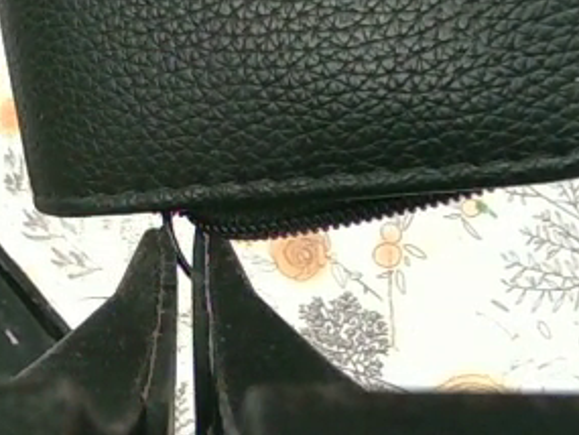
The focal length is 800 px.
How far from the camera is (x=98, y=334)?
0.302 feet

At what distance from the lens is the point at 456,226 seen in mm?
356

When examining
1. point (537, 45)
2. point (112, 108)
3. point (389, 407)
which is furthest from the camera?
point (112, 108)

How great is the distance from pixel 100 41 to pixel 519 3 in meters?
0.056

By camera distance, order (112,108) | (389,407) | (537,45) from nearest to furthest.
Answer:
(389,407), (537,45), (112,108)

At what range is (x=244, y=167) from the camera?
0.106 meters

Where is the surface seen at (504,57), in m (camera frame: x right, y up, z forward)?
(0.024, 0.018, 0.091)

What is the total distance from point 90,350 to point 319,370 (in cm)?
2.5

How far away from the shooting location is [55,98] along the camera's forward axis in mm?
115

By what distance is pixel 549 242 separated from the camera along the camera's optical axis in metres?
0.339

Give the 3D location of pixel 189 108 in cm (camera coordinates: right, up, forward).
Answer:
(-1.4, 1.5, 10.7)

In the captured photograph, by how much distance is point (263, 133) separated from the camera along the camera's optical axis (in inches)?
4.08

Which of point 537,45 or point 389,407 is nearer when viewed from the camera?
point 389,407

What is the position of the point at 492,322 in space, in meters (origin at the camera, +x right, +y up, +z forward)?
(0.082, -0.042, 0.344)

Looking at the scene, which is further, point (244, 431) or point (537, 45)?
point (537, 45)

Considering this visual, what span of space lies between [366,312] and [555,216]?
0.090 m

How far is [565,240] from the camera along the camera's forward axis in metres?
0.337

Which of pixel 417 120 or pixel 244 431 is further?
pixel 417 120

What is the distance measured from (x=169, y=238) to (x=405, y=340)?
24.0 cm

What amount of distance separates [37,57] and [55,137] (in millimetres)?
12

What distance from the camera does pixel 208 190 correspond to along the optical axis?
0.355ft

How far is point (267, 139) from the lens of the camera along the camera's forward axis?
0.339 feet

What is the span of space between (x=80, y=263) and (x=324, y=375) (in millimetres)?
373
